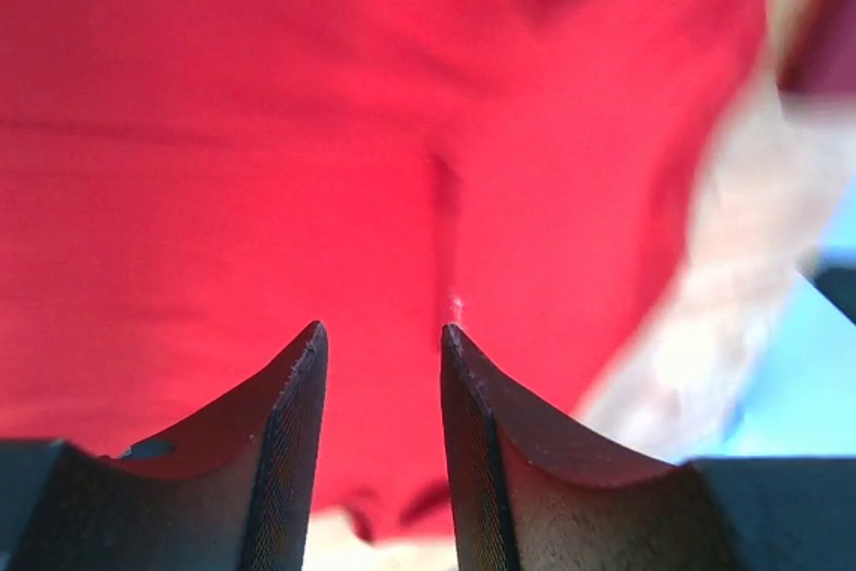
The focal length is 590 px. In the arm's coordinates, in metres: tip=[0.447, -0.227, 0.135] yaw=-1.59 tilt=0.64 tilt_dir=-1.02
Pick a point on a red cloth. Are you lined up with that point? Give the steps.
Red cloth: pixel (204, 123)
Going straight down, the gripper lands at: (229, 179)
Offset right in the image ≈ -0.006 m
Offset up in the image ≈ 0.025 m
Image right, in the arm's axes = (cos(yaw), sin(yaw)) = (cos(-1.59), sin(-1.59)) = (-0.019, -1.000)
Image up, in the arm's axes = (-sin(yaw), cos(yaw)) = (1.000, -0.019)
Move = offset right × image right + offset up × image up = -0.006 × (-0.019, -1.000) + 0.025 × (1.000, -0.019) = (0.025, 0.006) m
Target = tip + move = (0.447, -0.227) + (0.025, 0.006) = (0.472, -0.221) m
Length of the move = √(0.025² + 0.006²) = 0.026 m
Lined up (within 0.02 m)? 0.026 ≥ 0.02, so no
